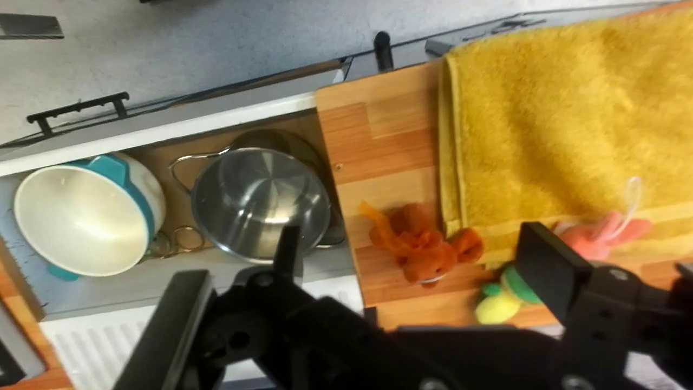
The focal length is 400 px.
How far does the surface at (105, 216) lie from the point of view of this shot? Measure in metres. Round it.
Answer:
The camera is 0.44 metres from the surface at (105, 216).
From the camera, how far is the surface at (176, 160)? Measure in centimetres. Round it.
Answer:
It's about 42 centimetres away.
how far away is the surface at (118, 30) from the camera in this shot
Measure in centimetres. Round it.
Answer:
Approximately 85 centimetres.
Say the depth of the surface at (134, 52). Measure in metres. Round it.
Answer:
I'd estimate 0.86 metres.
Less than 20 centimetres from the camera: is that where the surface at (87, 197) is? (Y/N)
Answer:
N
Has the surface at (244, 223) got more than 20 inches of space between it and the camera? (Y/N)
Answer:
N
